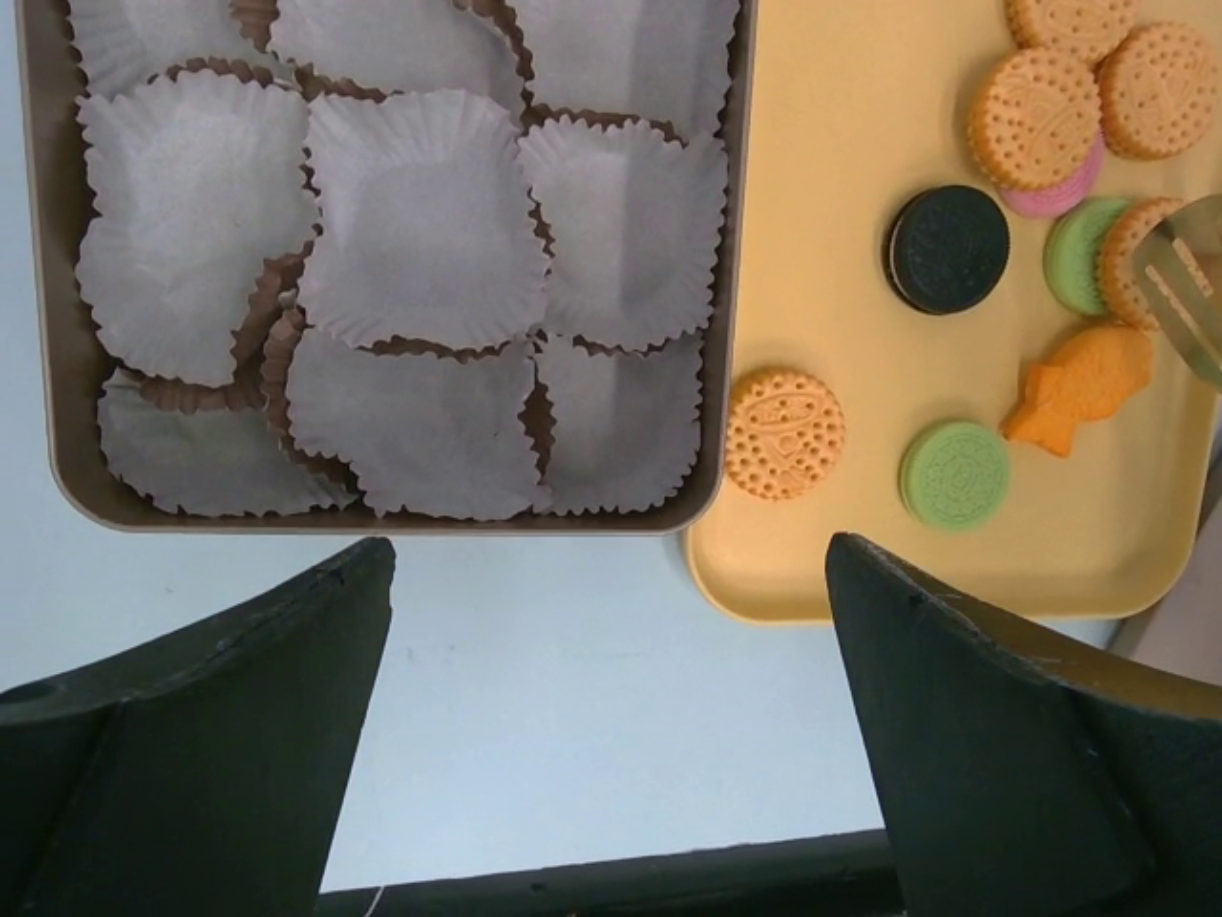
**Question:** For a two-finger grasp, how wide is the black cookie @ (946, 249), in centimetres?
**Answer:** 4.7 centimetres

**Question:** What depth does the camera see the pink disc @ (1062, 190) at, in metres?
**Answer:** 0.278 metres

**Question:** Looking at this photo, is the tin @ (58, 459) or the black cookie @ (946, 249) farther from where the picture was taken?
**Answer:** The black cookie

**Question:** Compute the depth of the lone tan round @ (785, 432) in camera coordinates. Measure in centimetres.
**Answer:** 27.2 centimetres

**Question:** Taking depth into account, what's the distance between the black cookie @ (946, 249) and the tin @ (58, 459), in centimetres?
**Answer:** 28.7 centimetres

